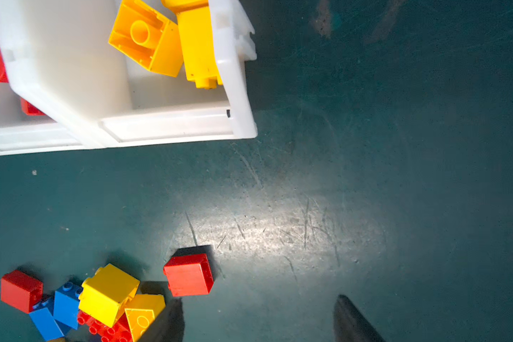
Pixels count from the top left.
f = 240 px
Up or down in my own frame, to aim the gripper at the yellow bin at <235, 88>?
up
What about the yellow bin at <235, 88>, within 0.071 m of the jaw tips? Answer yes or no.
no
